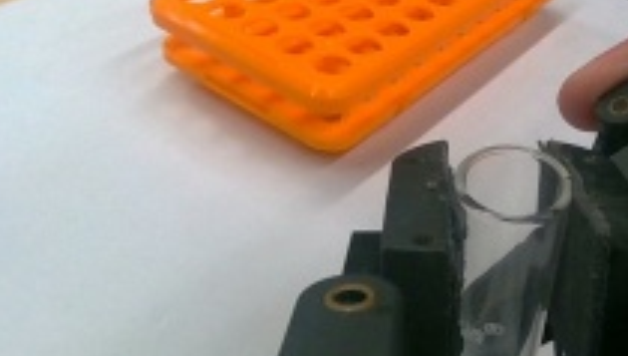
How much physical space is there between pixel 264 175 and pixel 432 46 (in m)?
0.11

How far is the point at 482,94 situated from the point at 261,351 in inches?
7.88

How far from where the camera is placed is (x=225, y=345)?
244 millimetres

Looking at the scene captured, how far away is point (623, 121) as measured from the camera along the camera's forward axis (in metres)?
0.12

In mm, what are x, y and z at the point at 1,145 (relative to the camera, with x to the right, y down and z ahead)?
(-142, -15, 328)

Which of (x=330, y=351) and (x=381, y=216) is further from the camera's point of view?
(x=381, y=216)

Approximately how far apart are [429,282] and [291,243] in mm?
203

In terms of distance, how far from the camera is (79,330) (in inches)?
9.87

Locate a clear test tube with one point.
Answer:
(512, 264)

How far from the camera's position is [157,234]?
0.28m

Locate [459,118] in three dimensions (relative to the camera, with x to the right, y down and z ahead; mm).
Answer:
(79, -33, 344)

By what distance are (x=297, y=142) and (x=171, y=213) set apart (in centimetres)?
7.2

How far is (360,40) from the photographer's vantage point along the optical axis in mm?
315

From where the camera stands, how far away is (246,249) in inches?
10.95

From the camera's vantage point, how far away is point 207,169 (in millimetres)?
315

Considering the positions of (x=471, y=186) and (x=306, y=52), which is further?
(x=306, y=52)

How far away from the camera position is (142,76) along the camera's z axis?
0.37 meters

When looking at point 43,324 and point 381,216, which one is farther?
point 381,216
